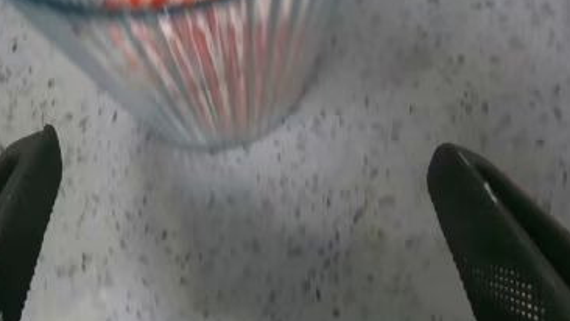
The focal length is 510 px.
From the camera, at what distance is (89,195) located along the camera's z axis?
17.3 cm

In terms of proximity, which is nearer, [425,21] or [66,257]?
[66,257]

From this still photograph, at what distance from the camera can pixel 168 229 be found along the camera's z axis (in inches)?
6.78

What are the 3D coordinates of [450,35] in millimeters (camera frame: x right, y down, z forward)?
(59, -45, 196)

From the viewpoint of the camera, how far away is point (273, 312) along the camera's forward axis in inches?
6.62

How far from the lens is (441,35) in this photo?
0.196 m

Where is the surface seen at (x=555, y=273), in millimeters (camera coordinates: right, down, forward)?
(45, 19, 93)

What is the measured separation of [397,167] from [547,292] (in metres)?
0.095

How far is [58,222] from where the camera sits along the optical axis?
170mm

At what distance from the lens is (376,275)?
173 millimetres

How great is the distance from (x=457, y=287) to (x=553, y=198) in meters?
0.044

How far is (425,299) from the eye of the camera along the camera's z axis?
17.2 cm

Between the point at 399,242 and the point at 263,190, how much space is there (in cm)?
4.8

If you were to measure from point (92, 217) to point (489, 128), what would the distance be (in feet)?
0.466

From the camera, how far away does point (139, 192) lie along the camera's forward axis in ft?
0.574

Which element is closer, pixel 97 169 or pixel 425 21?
pixel 97 169
